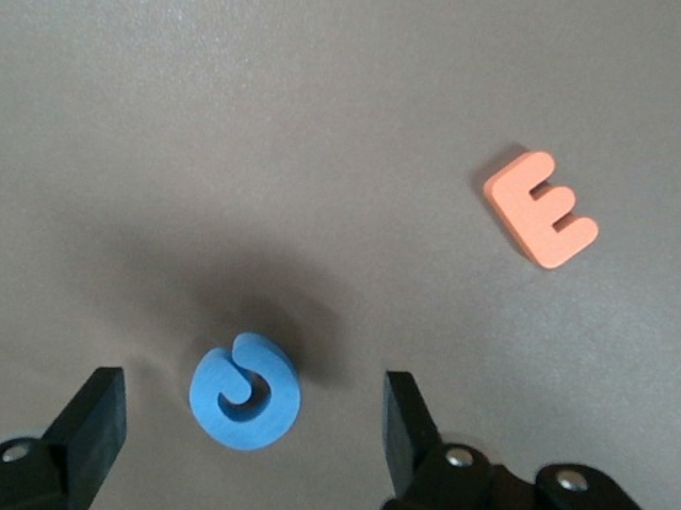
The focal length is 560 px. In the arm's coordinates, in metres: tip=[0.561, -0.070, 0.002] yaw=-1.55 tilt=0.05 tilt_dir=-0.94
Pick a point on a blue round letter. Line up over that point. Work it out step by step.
Blue round letter: at (243, 393)
Where the gripper would land: (253, 407)
Error right in the picture ≈ -0.004 m
Error up in the picture ≈ 0.004 m
Picture right, in the arm's axes = (cos(yaw), sin(yaw)) = (cos(-1.55), sin(-1.55)) = (0.021, -1.000)
Picture up, in the arm's axes = (-sin(yaw), cos(yaw)) = (1.000, 0.021)
Move = error right × picture right + error up × picture up = -0.004 × (0.021, -1.000) + 0.004 × (1.000, 0.021) = (0.004, 0.004) m
New position = tip + move = (0.561, -0.070) + (0.004, 0.004) = (0.565, -0.066) m
Length of the move = √(0.004² + 0.004²) = 0.006 m
Lined up before the move (within 0.02 m)? 0.006 < 0.02, so yes
